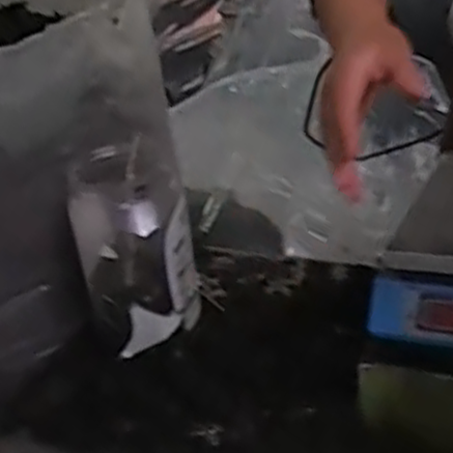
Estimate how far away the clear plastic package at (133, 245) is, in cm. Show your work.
Edges: (108, 144), (157, 345)
Physical span ≈ 22.4 cm
Span in the image = √((157 − 108)² + (345 − 144)²) = 207 px
Focal length ≈ 790 px
Distance = focal length × physical span ÷ span in the image = 790 × 22.4 ÷ 207 = 85.5 cm
